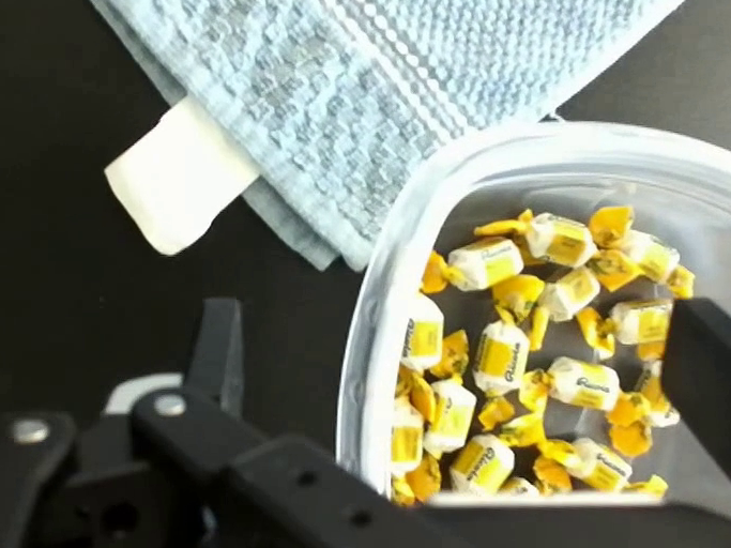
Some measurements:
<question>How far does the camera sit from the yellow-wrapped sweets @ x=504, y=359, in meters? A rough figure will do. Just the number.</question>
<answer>0.28</answer>
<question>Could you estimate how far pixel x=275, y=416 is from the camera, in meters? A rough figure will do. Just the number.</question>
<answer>0.27</answer>
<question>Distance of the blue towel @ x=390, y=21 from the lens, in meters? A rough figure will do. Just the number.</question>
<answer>0.27</answer>
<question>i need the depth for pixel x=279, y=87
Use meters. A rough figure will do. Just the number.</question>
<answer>0.25</answer>
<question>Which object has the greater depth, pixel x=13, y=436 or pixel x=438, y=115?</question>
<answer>pixel x=438, y=115</answer>
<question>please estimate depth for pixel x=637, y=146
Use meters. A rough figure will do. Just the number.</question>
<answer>0.25</answer>
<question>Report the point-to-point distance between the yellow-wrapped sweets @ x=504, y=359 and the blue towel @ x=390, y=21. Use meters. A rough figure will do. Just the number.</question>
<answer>0.12</answer>
